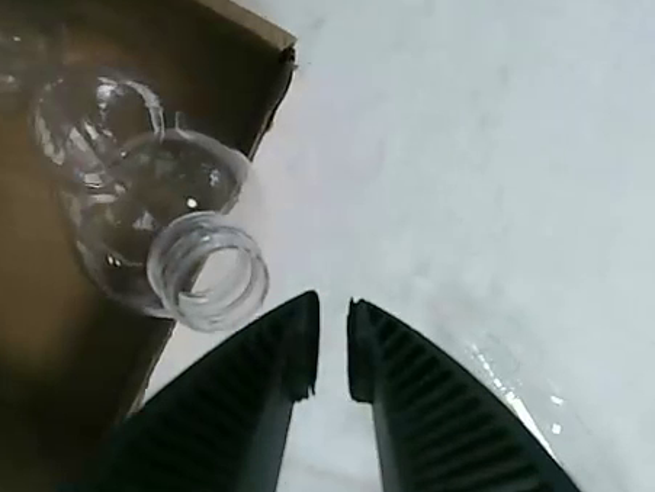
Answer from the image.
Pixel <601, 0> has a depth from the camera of 22.9 cm.
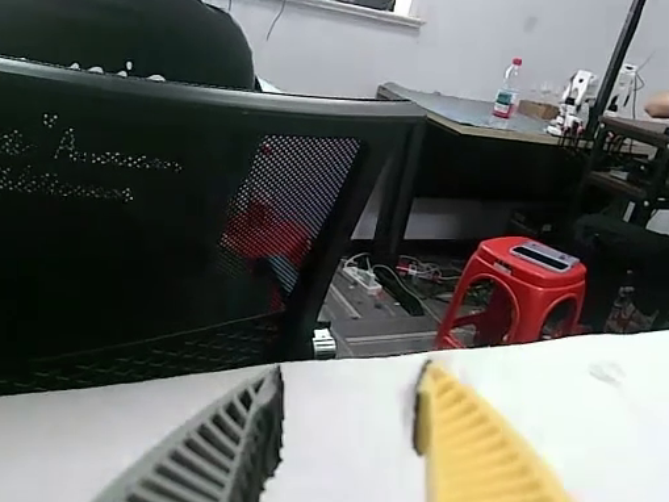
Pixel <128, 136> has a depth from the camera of 40.9 cm.
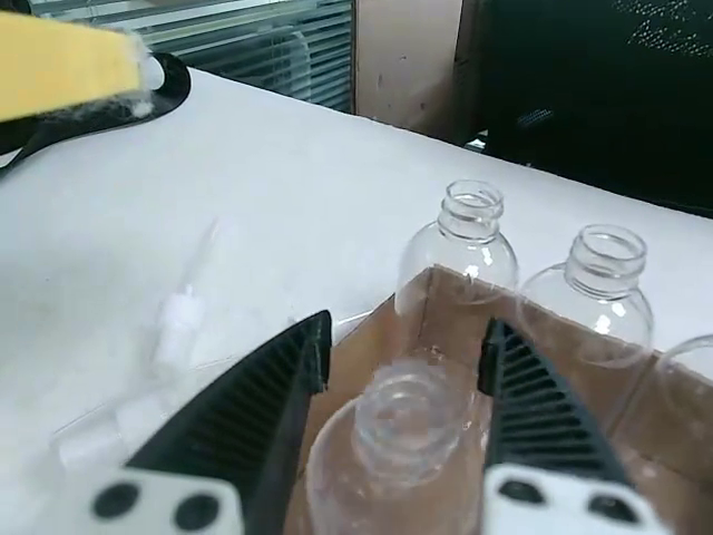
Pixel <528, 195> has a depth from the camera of 42.2 cm.
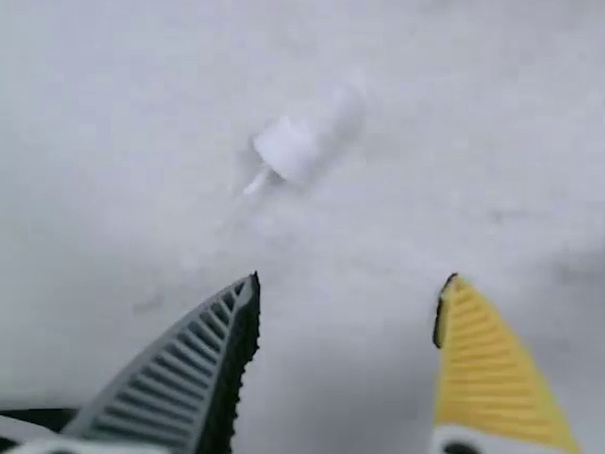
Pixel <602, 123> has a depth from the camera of 19.2 cm.
